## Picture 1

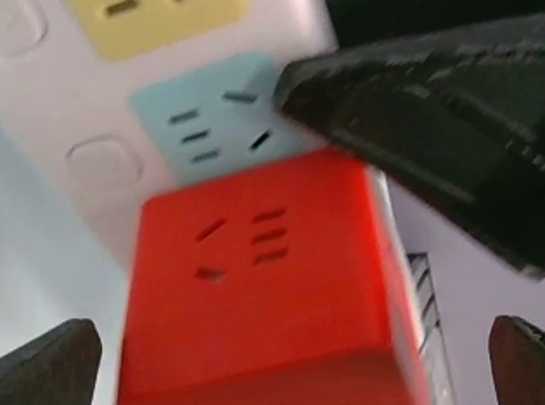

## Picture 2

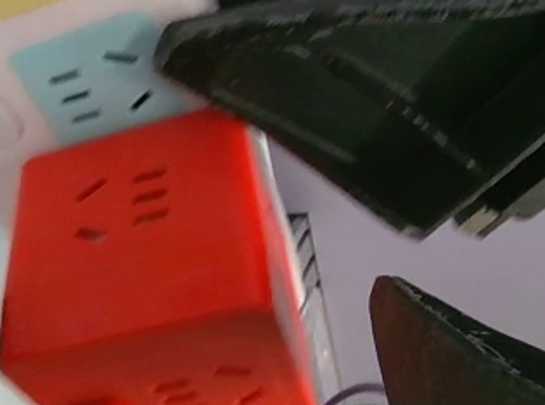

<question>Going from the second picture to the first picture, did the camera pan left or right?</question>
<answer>left</answer>
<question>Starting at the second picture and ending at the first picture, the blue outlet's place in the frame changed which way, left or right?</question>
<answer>right</answer>
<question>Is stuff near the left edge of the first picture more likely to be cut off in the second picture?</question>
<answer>yes</answer>
